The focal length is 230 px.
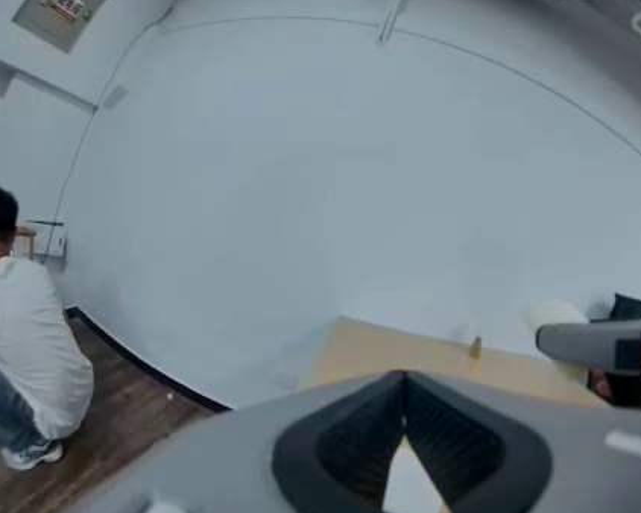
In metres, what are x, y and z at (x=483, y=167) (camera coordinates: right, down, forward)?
(0.608, -0.359, 0.701)

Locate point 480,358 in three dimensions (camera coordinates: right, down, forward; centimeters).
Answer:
(54.7, 37.6, 63.5)

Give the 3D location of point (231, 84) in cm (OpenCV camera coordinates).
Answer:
(-43.9, -75.5, 91.6)

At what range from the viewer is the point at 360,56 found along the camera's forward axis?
2.592ft

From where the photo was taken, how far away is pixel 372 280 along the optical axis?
811 mm

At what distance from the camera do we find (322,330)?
2.814 ft

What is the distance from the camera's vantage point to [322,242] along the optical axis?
2.772ft

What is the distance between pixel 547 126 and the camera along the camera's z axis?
61.2cm

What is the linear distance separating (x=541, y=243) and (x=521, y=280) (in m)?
0.184

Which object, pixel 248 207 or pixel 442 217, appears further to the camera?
pixel 248 207

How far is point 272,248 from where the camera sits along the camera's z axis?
887 mm

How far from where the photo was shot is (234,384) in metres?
0.960

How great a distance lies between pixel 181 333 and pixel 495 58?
1900mm

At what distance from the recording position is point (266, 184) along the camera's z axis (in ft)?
2.904

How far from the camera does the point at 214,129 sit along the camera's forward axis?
0.932 meters

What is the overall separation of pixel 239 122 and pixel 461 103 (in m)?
0.912

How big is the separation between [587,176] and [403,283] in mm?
1047

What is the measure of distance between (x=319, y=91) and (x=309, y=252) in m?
0.646

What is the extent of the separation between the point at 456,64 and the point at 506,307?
1.080 meters
